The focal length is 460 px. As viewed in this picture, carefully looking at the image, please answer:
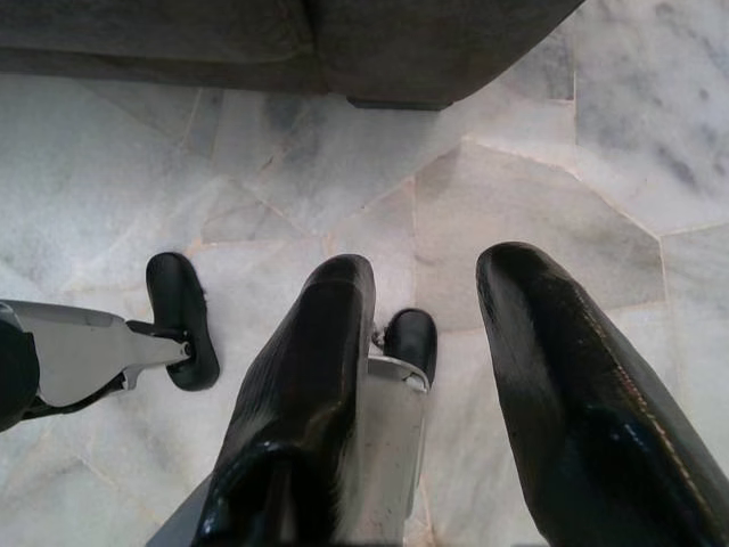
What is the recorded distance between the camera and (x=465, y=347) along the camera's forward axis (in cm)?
62.9

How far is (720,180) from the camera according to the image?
62.5 centimetres

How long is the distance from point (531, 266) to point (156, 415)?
0.69 metres

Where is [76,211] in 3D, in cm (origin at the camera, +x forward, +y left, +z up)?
(64.8, 40.9, 7.7)

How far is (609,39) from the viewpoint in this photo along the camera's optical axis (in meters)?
0.63

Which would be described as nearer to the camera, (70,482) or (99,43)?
(99,43)

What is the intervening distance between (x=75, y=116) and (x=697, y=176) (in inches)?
34.31

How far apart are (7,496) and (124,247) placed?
0.40m

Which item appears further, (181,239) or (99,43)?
(181,239)

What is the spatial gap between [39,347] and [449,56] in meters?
0.41

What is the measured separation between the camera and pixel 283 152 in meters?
0.64

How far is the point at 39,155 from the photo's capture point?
646mm

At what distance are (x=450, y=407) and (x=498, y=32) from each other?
1.521 feet

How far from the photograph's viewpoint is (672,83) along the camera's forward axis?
0.63 m

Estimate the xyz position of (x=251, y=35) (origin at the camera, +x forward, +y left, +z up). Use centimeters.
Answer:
(33.1, 8.2, 16.7)

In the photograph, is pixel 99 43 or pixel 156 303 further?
pixel 156 303

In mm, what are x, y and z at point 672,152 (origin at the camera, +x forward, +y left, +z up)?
(627, -425, 156)

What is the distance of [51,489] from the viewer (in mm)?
658

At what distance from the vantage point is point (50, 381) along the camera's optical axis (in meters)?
0.35

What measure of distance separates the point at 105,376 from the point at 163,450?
0.949 feet

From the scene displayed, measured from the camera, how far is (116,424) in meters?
0.65
